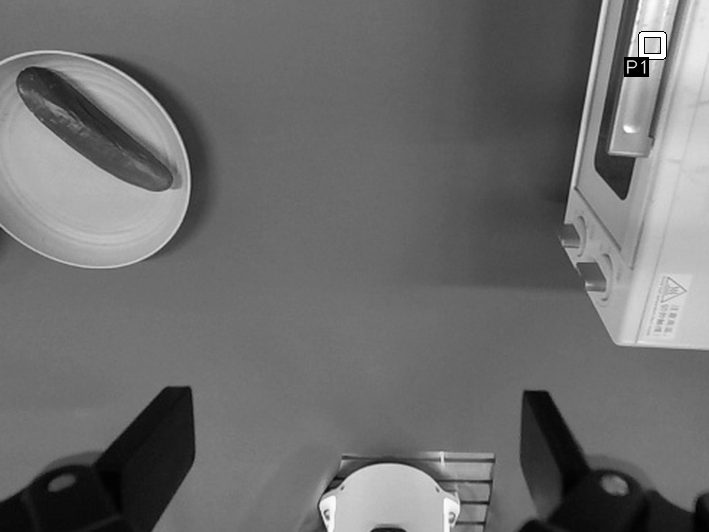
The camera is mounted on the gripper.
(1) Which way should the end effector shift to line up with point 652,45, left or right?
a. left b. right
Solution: b. right
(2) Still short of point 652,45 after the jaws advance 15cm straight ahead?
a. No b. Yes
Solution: b. Yes
